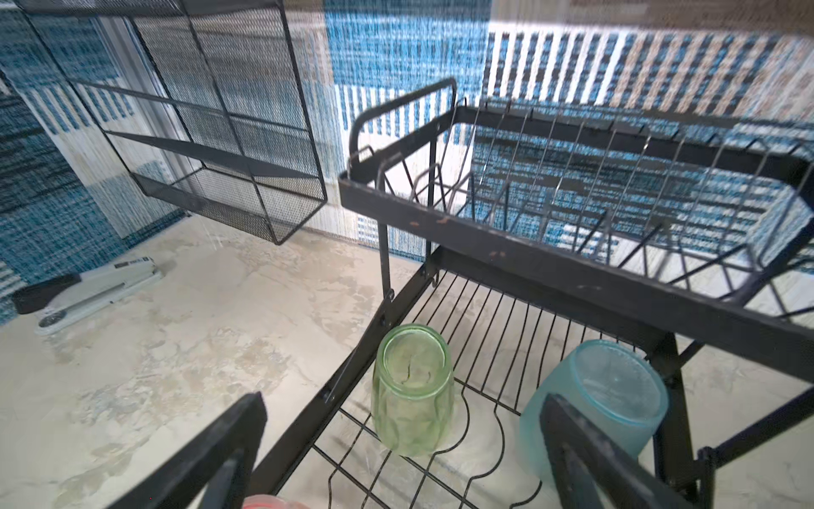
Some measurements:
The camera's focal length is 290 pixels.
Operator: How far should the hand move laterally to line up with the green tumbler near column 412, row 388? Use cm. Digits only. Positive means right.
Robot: 0.7
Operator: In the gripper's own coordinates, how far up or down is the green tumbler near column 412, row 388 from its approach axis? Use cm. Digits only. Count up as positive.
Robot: -10.3
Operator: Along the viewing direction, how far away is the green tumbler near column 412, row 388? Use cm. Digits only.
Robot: 22.7
